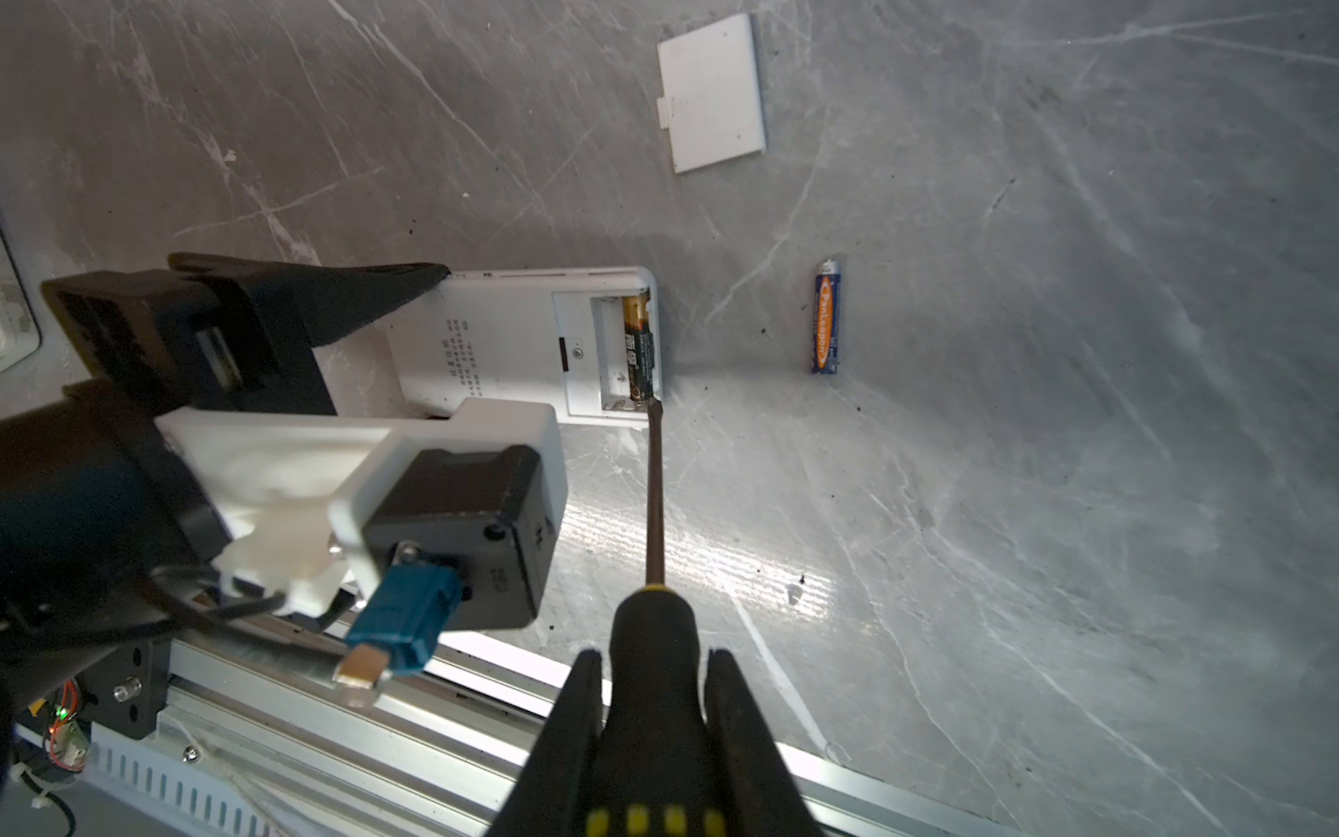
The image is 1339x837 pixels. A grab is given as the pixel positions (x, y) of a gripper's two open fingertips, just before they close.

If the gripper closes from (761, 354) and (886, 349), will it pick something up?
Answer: Yes

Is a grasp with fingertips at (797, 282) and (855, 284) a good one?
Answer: Yes

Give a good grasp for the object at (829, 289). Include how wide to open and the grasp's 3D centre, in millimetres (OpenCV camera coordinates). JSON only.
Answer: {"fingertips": [[785, 320], [863, 319]], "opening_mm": 31, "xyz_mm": [71, -33, 196]}

